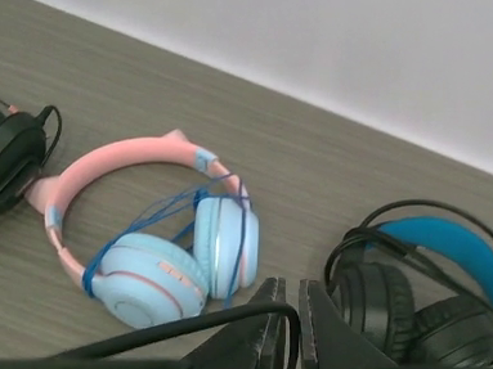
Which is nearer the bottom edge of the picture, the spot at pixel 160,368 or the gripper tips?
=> the spot at pixel 160,368
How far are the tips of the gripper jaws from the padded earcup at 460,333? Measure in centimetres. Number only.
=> 28.2
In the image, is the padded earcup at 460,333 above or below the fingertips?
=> below
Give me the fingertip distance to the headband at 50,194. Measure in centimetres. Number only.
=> 37.6
